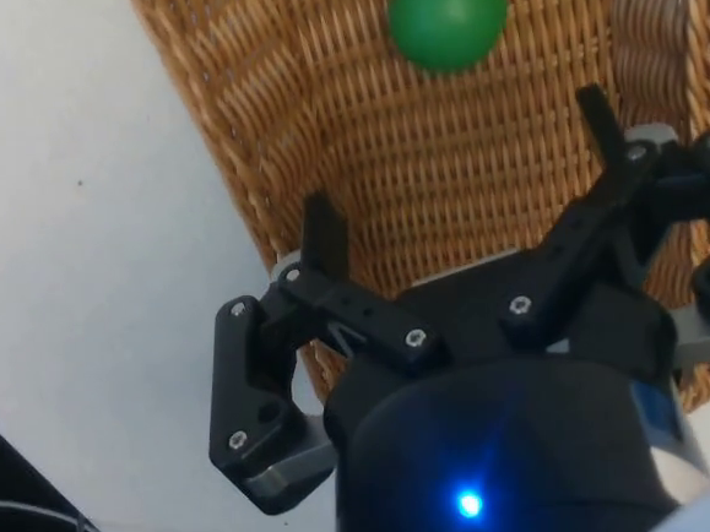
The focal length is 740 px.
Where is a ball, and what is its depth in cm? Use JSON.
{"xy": [446, 10], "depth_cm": 26.9}
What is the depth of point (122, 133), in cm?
36.5
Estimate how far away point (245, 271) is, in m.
0.416
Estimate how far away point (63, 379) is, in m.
0.491
